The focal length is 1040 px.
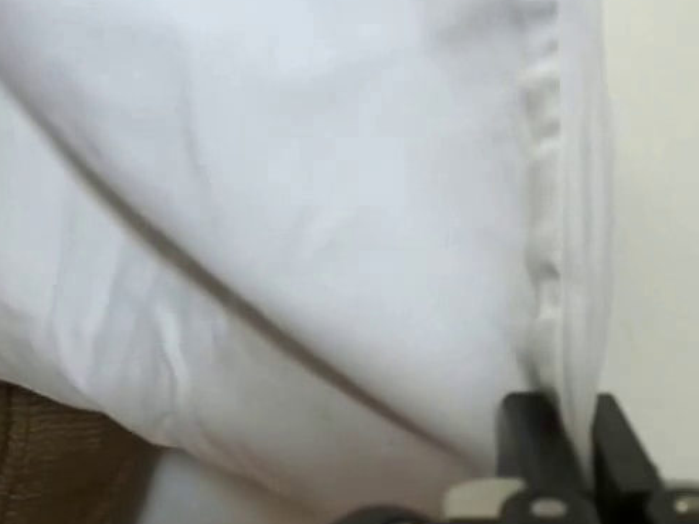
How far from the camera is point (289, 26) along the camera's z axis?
200 mm

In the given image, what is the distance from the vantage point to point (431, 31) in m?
0.19

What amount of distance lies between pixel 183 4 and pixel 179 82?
14 millimetres

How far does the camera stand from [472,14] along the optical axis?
0.620ft

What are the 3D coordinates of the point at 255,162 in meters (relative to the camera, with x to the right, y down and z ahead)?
(-0.018, -0.019, 0.199)

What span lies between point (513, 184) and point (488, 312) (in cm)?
2.3

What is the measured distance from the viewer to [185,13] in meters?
0.20

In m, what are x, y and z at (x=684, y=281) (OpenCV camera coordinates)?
(0.117, 0.007, 0.361)

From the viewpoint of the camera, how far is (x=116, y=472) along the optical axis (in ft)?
1.48

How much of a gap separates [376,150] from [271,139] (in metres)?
0.02

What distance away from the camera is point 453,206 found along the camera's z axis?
189 mm

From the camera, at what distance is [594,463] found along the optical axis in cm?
14.3

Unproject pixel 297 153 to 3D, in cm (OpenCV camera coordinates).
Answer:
(-1.0, -2.0, 19.8)

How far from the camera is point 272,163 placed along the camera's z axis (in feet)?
0.65

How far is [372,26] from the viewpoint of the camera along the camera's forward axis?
19.7 centimetres
